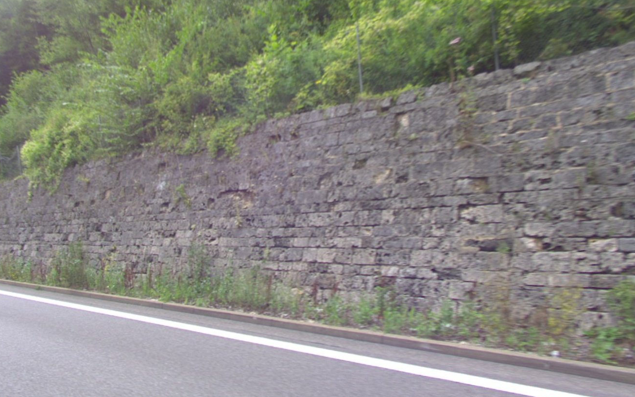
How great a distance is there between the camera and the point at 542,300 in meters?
6.41

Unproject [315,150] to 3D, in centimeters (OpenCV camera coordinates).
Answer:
(-7, -89, 944)

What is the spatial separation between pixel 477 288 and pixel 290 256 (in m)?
3.47

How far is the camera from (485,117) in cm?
759

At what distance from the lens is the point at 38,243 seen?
16.3 m

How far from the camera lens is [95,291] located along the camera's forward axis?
38.2 ft

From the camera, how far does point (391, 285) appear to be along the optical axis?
7.58 meters

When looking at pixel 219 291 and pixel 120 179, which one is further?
pixel 120 179

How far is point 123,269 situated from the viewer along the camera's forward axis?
1226 centimetres

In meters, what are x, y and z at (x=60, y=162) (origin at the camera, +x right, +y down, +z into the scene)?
(-9.22, -1.27, 16.73)

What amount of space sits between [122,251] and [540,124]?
10214 millimetres

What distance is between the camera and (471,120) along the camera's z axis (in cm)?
768

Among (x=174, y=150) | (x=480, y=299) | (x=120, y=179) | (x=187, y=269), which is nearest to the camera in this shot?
(x=480, y=299)

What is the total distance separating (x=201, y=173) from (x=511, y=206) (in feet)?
23.0

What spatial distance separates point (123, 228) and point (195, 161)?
3142mm

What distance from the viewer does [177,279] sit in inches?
422

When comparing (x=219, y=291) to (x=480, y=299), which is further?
(x=219, y=291)

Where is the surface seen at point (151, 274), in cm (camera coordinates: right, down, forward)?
(-403, 178, 1138)

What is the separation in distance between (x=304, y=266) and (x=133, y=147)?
8141 millimetres

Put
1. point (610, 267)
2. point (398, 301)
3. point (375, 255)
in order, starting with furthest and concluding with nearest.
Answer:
point (375, 255)
point (398, 301)
point (610, 267)

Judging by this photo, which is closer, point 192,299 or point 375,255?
point 375,255

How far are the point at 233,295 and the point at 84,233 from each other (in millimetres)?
7355

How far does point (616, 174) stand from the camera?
635cm
